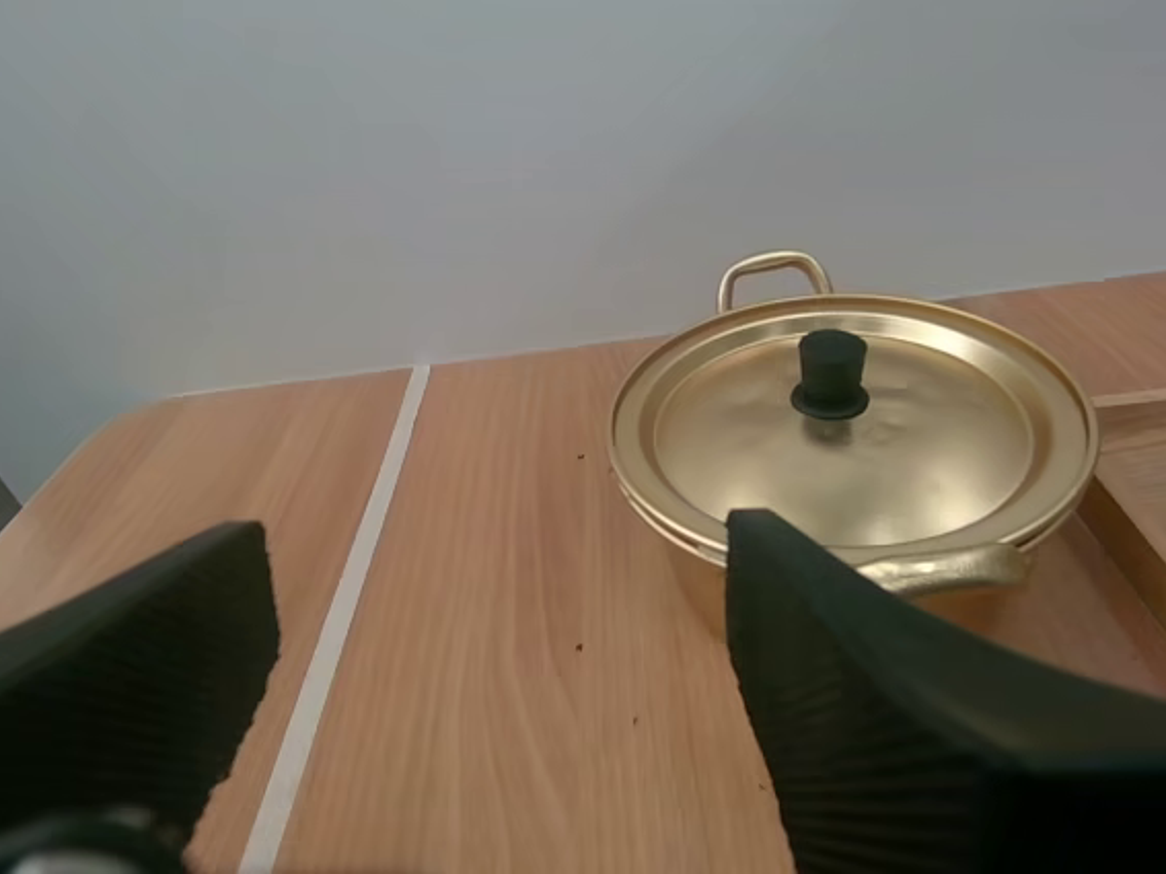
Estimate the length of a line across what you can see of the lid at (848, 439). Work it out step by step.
Real span ≈ 16.7 cm
Opposite edges: (640, 365), (1062, 516)
Span in the image = √((1062 - 640)² + (516 - 365)²) = 448 px
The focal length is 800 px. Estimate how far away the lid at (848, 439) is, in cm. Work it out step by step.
Distance from the camera = focal length · real span / span in the image = 800 · 16.7 / 448 = 29.8 cm
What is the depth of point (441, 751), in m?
0.280
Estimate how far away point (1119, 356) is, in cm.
43.6
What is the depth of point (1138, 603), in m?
0.294
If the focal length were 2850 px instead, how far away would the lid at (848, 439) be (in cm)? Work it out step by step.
Distance from the camera = focal length · real span / span in the image = 2850 · 16.7 / 448 = 106.2 cm
